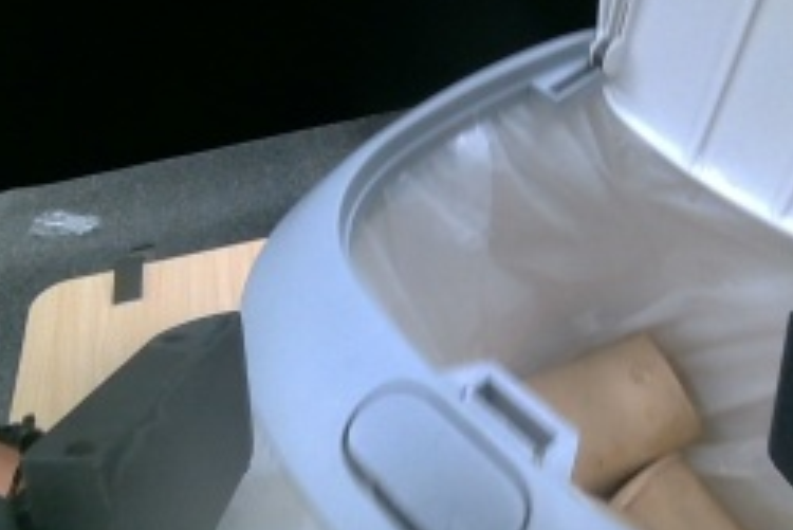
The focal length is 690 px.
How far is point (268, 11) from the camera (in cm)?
133.2
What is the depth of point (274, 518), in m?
0.176
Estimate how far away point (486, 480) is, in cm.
12.8
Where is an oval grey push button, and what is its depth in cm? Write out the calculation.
Pixel: (452, 496)
Opposite edges: (396, 515), (472, 439)
Span in pixels = √((472 - 396)² + (515 - 439)²) = 107 px
Real span ≈ 2.0 cm
Depth = focal length · real span / span in pixels = 690 · 2.0 / 107 = 12.9 cm
